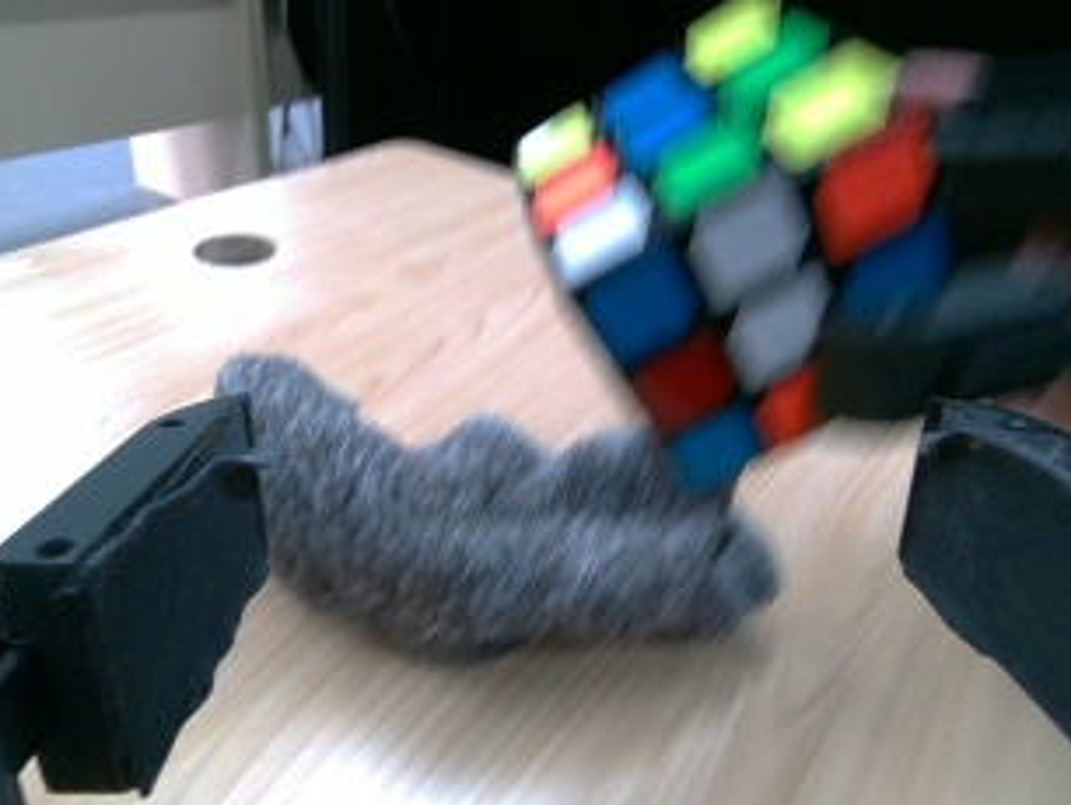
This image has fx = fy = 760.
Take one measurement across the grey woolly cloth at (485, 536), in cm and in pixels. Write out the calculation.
Actual size ≈ 7.9 cm
Endpoints: (461, 660), (508, 426)
Size in the image = √((508 - 461)² + (660 - 426)²) = 239 px
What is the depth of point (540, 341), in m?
0.411
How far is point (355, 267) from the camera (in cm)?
46.4
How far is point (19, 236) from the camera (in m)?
1.811
